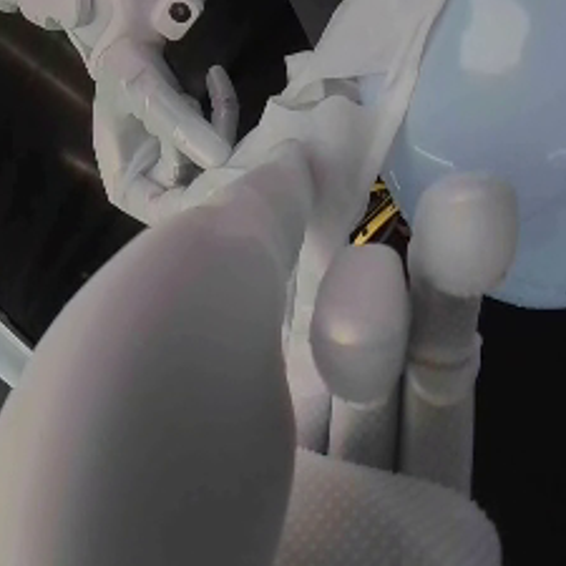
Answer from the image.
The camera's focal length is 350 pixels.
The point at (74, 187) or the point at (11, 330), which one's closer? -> the point at (74, 187)
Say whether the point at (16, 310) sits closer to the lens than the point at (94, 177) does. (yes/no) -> no
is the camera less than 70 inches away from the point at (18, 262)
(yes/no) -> yes
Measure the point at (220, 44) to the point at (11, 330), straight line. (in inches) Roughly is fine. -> about 57 inches
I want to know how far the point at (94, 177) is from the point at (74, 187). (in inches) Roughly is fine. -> about 4 inches
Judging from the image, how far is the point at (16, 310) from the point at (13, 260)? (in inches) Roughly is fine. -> about 10 inches
